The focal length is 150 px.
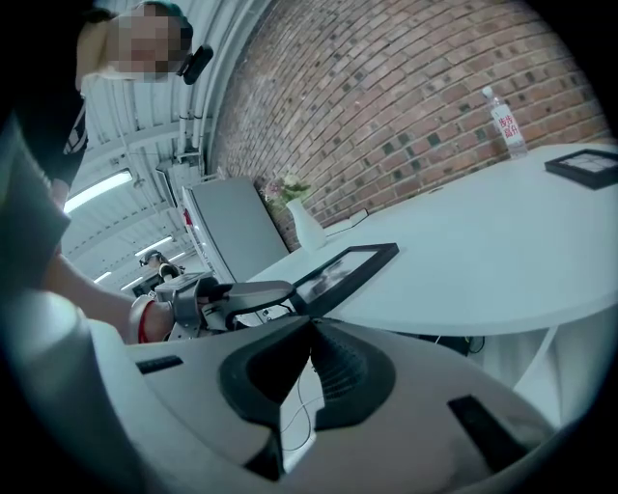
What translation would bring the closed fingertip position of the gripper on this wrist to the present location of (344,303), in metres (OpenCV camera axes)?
(0.048, 0.017, 0.050)

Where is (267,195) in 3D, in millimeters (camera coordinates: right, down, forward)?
(-139, -162, 477)

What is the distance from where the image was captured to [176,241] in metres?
3.732

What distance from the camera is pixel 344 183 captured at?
28.31 inches

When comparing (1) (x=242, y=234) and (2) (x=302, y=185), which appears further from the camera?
(1) (x=242, y=234)

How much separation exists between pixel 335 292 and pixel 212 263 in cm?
124.3

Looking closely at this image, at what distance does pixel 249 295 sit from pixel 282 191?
1.315 ft

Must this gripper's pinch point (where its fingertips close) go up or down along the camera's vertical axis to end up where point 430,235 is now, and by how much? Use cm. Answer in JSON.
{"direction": "up", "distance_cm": 6.3}

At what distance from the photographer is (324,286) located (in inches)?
7.18

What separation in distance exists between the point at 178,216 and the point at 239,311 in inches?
188.01

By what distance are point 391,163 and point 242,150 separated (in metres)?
1.311

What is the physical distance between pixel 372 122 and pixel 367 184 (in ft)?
0.938

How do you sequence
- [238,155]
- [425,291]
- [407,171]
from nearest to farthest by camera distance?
[425,291] < [407,171] < [238,155]

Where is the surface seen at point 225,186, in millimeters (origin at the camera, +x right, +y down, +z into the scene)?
(-664, -447, 1030)

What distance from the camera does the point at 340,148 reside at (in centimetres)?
64.1

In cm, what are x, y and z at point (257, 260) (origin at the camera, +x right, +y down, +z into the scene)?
(-38.6, 14.1, 105.9)

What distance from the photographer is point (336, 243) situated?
0.472 m

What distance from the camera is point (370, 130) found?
51.3cm

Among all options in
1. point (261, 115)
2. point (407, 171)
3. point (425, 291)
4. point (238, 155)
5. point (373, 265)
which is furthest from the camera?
point (238, 155)

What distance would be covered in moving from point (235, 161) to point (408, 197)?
5.409 feet

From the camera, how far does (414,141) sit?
0.422 metres

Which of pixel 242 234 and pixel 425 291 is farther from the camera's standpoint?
pixel 242 234

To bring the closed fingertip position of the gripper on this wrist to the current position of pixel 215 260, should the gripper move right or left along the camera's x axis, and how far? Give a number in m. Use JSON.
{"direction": "left", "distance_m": 0.635}

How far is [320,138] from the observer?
68.4 cm

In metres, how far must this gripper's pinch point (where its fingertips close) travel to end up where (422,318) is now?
0.095

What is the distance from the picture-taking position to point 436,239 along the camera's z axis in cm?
16.2
